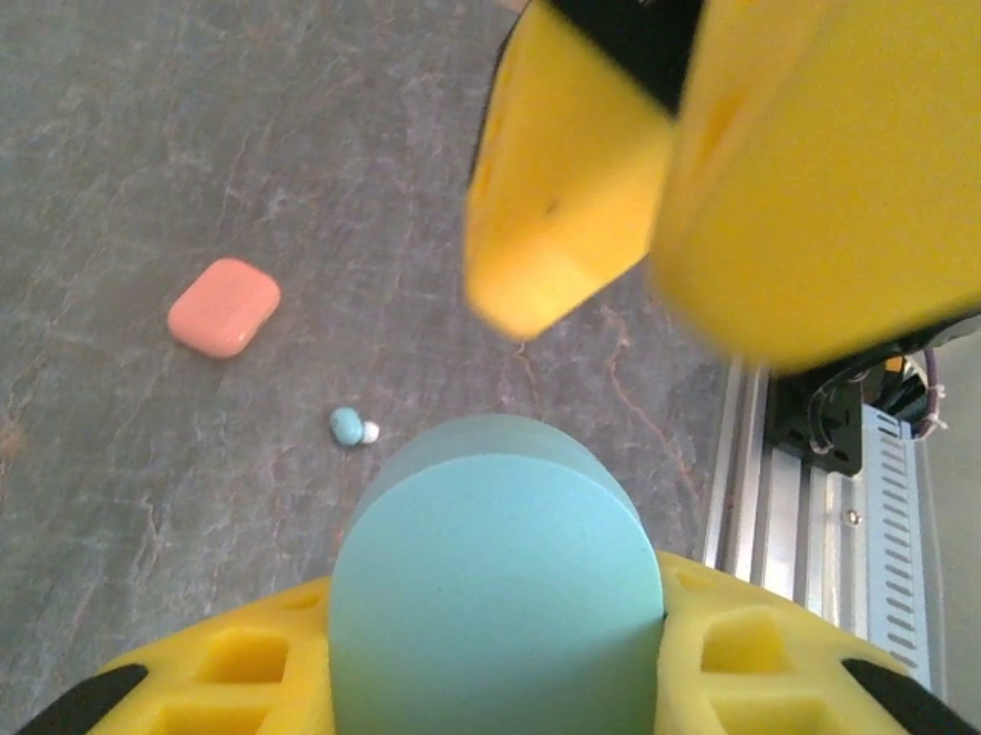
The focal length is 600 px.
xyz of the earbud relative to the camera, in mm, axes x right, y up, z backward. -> -71, -32, -328
